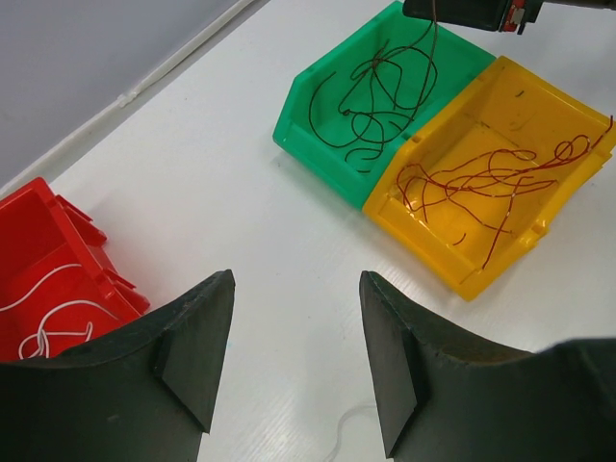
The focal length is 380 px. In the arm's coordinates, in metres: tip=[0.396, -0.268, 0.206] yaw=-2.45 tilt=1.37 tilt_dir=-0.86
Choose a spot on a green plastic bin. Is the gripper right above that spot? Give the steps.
Green plastic bin: at (353, 173)
Going straight down, the gripper lands at: (327, 359)
Error right in the picture ≈ 0.031 m
Error up in the picture ≈ 0.150 m
Picture right, in the arm's axes = (cos(yaw), sin(yaw)) = (cos(-2.45), sin(-2.45)) = (-0.770, -0.638)
Picture up, in the arm's axes = (-sin(yaw), cos(yaw)) = (0.638, -0.770)
Move = error right · picture right + error up · picture up = 0.031 · (-0.770, -0.638) + 0.150 · (0.638, -0.770) = (0.072, -0.135) m
New position = tip + move = (0.396, -0.268) + (0.072, -0.135) = (0.468, -0.403) m
Distance to move = √(0.072² + (-0.135)²) = 0.153 m
Lined up (within 0.02 m)? 0.153 ≥ 0.02, so no
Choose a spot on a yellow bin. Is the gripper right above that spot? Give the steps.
Yellow bin: at (507, 110)
Going straight down, the gripper lands at: (327, 359)
Error right in the picture ≈ 0.179 m
Error up in the picture ≈ 0.214 m
Picture right, in the arm's axes = (cos(yaw), sin(yaw)) = (cos(-2.45), sin(-2.45)) = (-0.770, -0.638)
Picture up, in the arm's axes = (-sin(yaw), cos(yaw)) = (0.638, -0.770)
Move = error right · picture right + error up · picture up = 0.179 · (-0.770, -0.638) + 0.214 · (0.638, -0.770) = (-0.001, -0.279) m
New position = tip + move = (0.396, -0.268) + (-0.001, -0.279) = (0.395, -0.547) m
Distance to move = √((-0.001)² + (-0.279)²) = 0.279 m
Lined up (within 0.02 m)? 0.279 ≥ 0.02, so no
